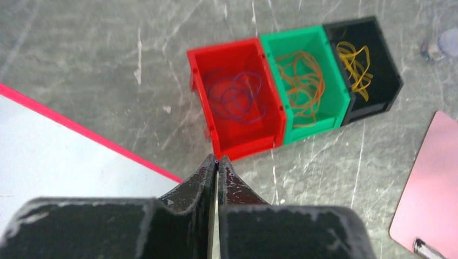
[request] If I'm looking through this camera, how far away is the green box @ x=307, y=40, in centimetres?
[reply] 41.6
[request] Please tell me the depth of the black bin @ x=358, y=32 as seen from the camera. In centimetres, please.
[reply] 45.1
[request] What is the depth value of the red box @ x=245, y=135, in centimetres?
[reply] 42.1
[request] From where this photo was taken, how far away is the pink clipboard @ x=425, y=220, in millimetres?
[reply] 465
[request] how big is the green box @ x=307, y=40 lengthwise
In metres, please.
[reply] 0.182
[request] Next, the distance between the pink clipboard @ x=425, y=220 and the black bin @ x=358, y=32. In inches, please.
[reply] 15.8
